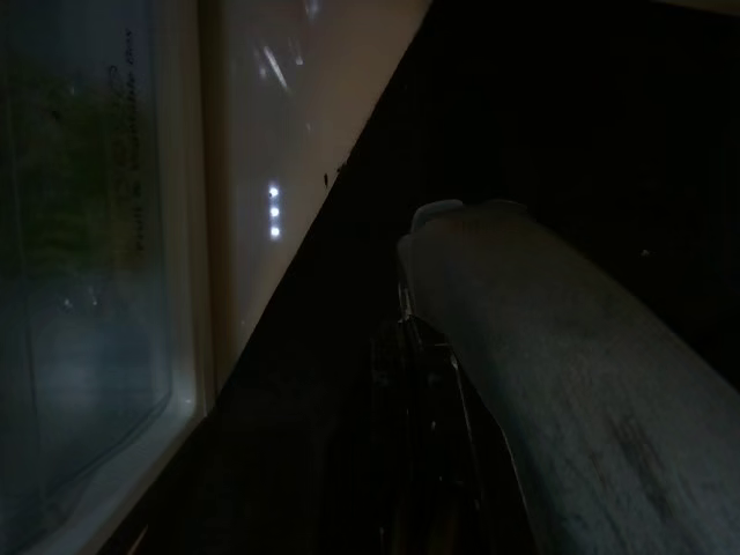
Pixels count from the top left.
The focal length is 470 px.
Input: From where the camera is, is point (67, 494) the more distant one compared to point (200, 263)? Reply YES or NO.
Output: NO.
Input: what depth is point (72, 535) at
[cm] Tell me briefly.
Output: That's 22.2 cm.
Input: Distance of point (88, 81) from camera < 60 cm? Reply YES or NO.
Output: YES.
